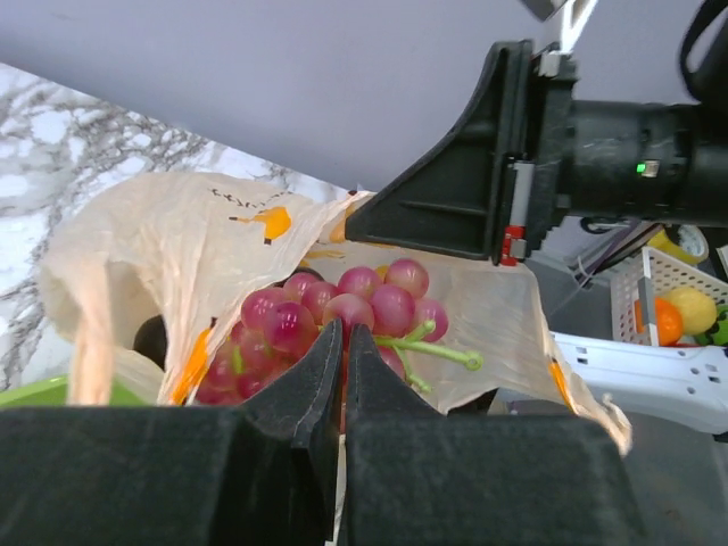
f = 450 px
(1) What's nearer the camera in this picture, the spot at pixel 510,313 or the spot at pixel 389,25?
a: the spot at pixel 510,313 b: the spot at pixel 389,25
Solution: a
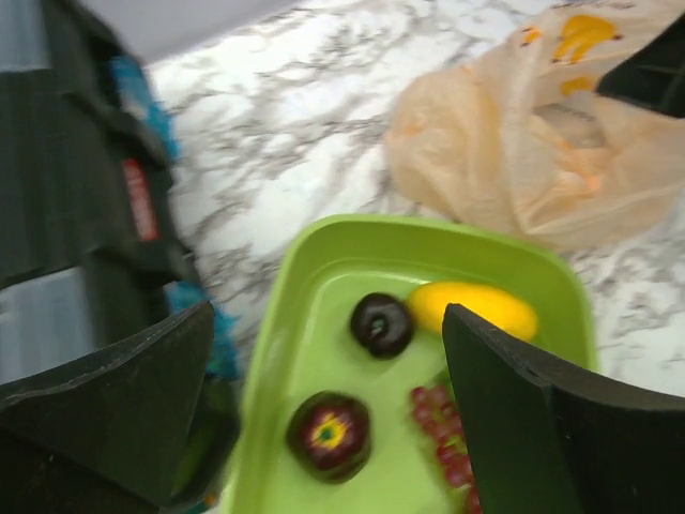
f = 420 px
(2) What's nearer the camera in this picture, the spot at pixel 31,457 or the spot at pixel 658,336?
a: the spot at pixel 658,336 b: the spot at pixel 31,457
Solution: b
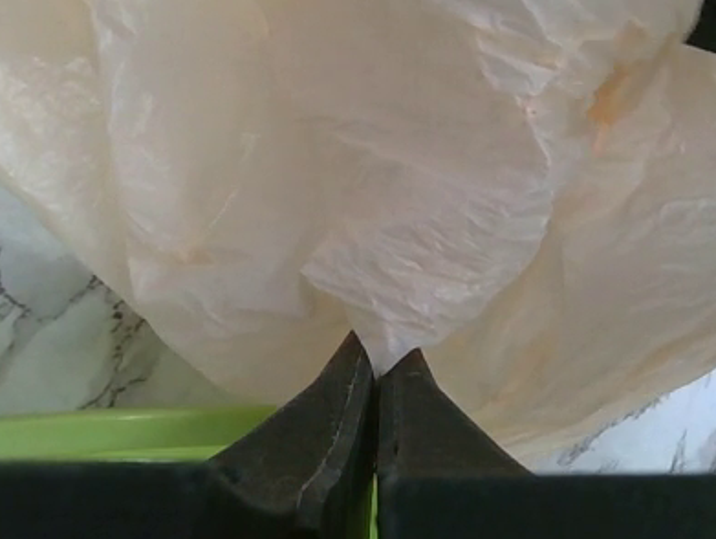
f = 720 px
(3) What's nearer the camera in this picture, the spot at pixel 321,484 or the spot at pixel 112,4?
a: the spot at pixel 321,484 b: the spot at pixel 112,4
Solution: a
